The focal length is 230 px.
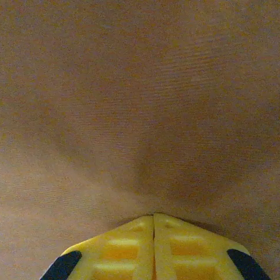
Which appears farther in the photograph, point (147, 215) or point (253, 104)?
point (147, 215)

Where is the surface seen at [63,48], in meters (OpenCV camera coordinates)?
(-0.024, -0.028, 0.072)

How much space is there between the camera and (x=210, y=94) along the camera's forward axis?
2.62 inches

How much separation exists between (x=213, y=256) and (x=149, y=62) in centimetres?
5.7

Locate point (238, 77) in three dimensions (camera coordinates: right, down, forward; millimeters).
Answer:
(28, -18, 63)

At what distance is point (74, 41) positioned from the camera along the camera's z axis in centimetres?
7.0

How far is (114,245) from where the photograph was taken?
0.235 ft

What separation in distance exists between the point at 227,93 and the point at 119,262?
55 mm

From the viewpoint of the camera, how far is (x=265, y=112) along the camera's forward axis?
6.5cm

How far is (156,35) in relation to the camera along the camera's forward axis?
0.063 metres

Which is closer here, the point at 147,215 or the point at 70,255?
the point at 70,255

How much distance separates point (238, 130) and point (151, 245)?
0.044 metres

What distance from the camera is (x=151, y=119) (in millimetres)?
74

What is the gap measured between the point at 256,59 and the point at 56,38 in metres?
0.059

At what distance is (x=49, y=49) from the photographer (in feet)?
0.239

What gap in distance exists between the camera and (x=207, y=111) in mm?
69
